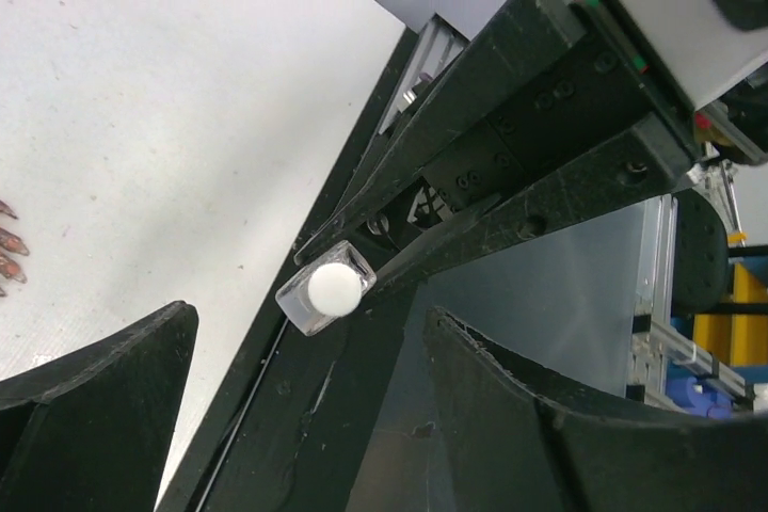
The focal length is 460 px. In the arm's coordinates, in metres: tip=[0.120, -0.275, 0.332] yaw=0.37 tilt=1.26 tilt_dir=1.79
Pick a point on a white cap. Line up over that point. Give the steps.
White cap: pixel (336, 285)
Going straight down, the gripper lands at: (306, 314)
Offset right in the image ≈ -0.001 m
Offset up in the image ≈ 0.003 m
Image right, in the arm's axes = (cos(yaw), sin(yaw)) = (cos(0.37), sin(0.37)) = (0.932, 0.362)
Image up, in the arm's axes = (-sin(yaw), cos(yaw)) = (-0.362, 0.932)
Move = offset right × image right + offset up × image up = -0.001 × (0.932, 0.362) + 0.003 × (-0.362, 0.932) = (-0.002, 0.002) m
New position = tip + move = (0.120, -0.275) + (-0.002, 0.002) = (0.118, -0.273) m
Distance to move = √((-0.002)² + 0.002²) = 0.003 m
Lined up before the move (within 0.02 m)? 0.003 < 0.02, so yes
